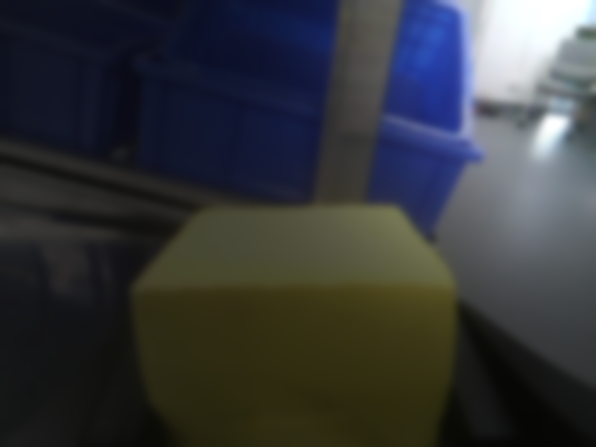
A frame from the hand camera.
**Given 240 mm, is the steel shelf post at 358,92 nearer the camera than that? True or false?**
false

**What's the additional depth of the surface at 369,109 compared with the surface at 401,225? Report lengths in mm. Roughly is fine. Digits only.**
419

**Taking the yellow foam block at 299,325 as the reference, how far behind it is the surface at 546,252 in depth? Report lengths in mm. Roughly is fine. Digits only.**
2176

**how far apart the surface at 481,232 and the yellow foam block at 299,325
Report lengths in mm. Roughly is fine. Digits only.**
2454

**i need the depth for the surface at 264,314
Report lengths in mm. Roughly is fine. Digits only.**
75

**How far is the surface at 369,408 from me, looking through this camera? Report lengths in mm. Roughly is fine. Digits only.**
83

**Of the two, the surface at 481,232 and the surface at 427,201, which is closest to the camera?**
surface at 427,201

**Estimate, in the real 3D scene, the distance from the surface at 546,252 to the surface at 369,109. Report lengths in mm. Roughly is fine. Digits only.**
2095

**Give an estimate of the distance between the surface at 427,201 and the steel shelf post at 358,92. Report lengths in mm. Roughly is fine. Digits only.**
214

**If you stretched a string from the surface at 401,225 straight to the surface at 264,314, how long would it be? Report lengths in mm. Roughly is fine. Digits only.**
37

